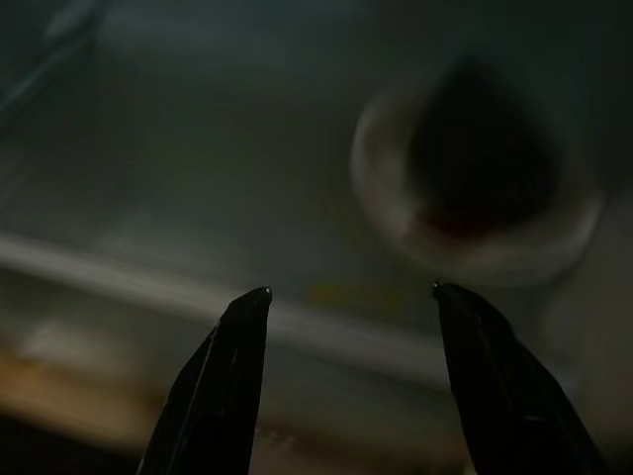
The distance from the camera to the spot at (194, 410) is 2.7 inches.
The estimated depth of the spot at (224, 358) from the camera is 3.1 inches.
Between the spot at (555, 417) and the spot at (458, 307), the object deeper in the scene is the spot at (458, 307).
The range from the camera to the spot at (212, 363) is 3.0 inches.
